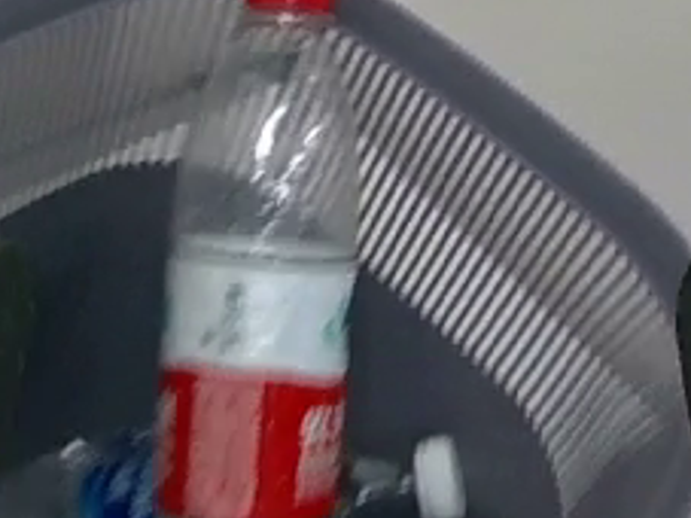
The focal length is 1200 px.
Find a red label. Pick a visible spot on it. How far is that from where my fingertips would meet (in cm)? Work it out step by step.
Where the fingertips would meet: pixel (347, 282), depth ≈ 14.9 cm
Red label: pixel (251, 440), depth ≈ 39.6 cm
Ahead = object depth - fingertip depth = 39.6 - 14.9 = 24.7 cm
Right of the fingertips ≈ -4.2 cm
Down from the fingertips ≈ 8.0 cm
Total distance = √(ahead² + right² + down²) = √(24.7² + (-4.2)² + 8.0²) = 26.3 cm
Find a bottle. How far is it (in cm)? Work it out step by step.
Location: (263, 199)
Edge pixels: (169, 298), (346, 309)
Apparent size = √((346 - 169)² + (309 - 298)²) = 177 px
Real size ≈ 6.0 cm
Distance from the camera = focal length × real size / apparent size = 1200 × 6.0 / 177 = 40.7 cm
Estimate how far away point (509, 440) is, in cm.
46.3
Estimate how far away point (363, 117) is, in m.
0.46
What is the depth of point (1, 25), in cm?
36.5
